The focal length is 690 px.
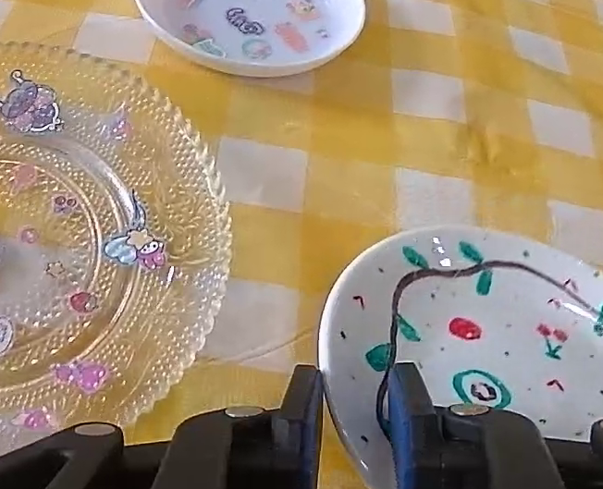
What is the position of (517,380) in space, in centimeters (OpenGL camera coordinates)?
(5.9, -3.8, -18.2)

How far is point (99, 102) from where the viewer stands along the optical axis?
8.90 inches

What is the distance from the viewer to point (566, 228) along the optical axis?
25.5 cm

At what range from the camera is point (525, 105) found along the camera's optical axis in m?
0.290

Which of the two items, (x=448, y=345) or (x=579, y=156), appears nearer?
(x=448, y=345)

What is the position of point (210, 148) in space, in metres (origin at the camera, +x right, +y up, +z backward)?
(-0.032, 0.033, -0.238)

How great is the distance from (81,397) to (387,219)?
0.119m

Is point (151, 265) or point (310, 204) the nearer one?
point (151, 265)

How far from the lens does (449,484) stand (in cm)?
10.1

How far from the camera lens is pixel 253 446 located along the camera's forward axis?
0.104 m

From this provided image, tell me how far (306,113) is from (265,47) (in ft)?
0.115

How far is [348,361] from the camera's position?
0.165 metres

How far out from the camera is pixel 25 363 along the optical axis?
18.2cm

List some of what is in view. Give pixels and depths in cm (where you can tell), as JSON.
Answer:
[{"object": "yellow checked tablecloth", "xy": [547, 64], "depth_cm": 31.3}, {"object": "vine", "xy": [481, 266]}]

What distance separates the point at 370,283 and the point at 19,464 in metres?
0.112

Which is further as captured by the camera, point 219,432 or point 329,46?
point 329,46

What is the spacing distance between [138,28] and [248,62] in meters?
0.052

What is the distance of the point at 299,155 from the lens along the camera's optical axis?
0.803 feet
